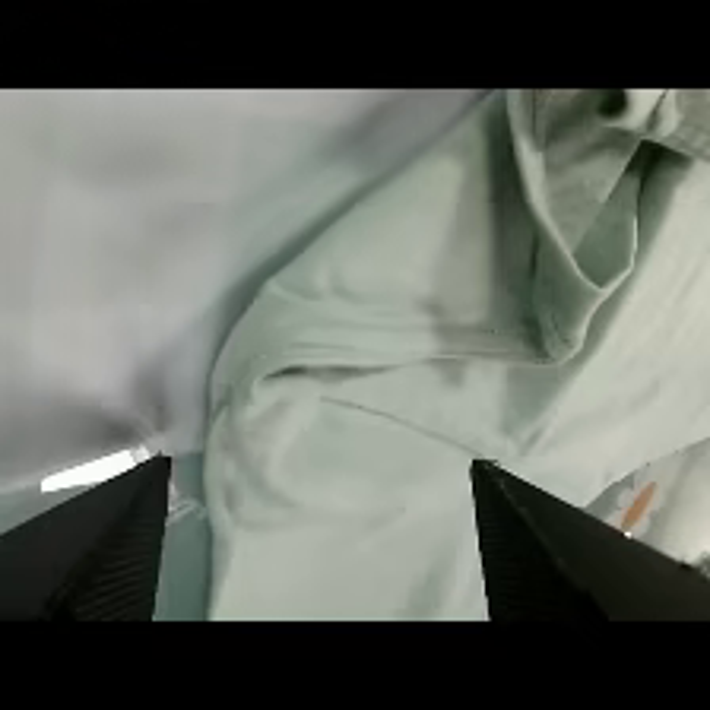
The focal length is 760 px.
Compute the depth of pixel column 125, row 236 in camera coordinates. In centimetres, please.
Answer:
15.7 centimetres
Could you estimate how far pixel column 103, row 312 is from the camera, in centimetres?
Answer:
16.1 centimetres
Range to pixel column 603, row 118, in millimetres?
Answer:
220 millimetres
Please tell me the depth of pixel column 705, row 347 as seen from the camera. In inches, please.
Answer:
17.7 inches
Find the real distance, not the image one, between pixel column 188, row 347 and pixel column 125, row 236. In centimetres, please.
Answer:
3.5 centimetres
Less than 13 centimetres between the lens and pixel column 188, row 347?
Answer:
no
